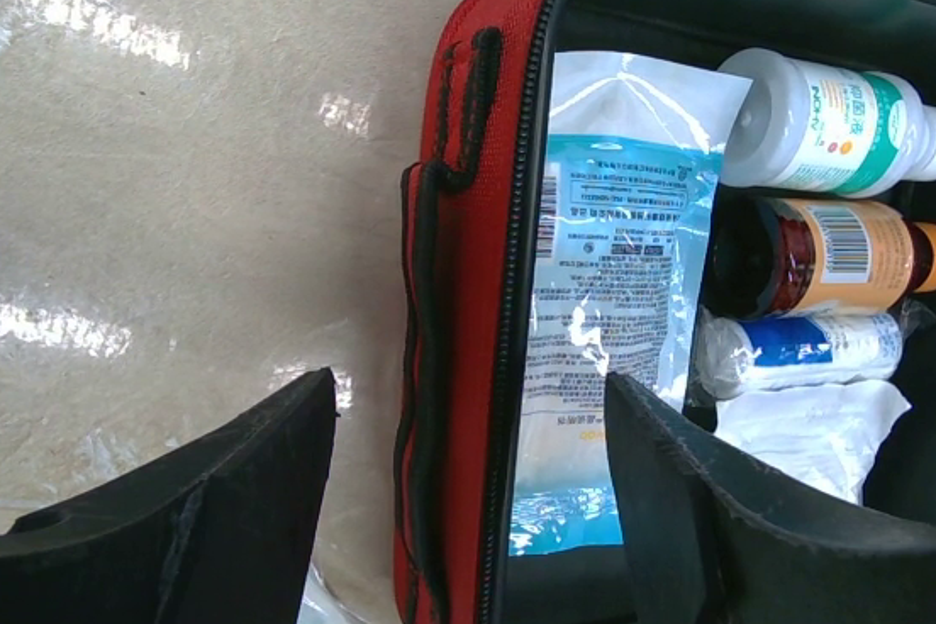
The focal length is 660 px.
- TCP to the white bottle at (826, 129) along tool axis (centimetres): 9.4
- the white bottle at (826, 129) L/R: right
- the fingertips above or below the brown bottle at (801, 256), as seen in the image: below
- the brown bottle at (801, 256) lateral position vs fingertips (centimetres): right: 10.7
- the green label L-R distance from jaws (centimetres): right: 13.8
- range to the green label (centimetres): 22.3
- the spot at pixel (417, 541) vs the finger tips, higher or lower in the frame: lower
